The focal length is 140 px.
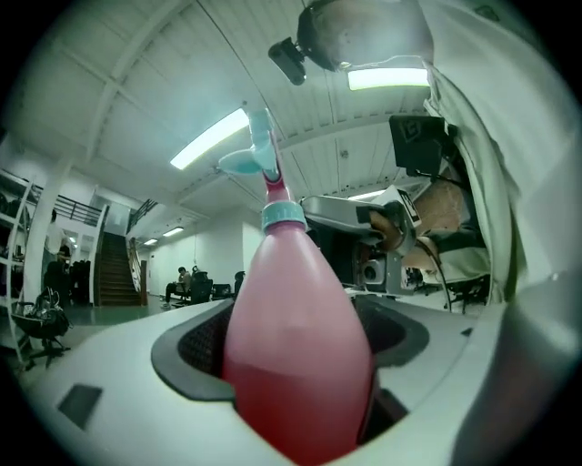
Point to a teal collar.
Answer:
(283, 217)

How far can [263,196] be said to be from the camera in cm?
285.2

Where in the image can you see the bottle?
(296, 347)

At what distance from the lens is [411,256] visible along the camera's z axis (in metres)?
0.150

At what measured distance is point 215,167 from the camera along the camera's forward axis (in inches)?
72.22
